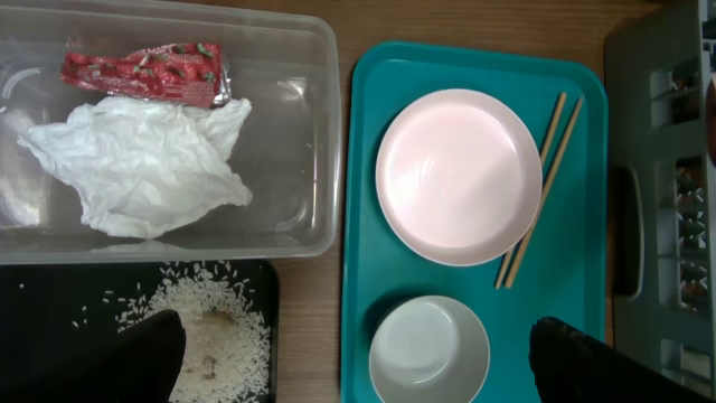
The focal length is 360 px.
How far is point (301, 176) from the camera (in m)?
0.378
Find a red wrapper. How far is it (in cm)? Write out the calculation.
Position in the image: (175, 72)
Opposite edges: (62, 79), (225, 74)
Size in the image = √((225 − 62)² + (79 − 74)²) = 163 px
True size ≈ 13.4 cm
Depth = focal length × true size ÷ size in the image = 360 × 13.4 ÷ 163 = 29.6 cm
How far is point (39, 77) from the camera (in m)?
0.337
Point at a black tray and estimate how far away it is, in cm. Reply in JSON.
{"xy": [63, 287], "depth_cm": 33.6}
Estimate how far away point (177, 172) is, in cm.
33.0
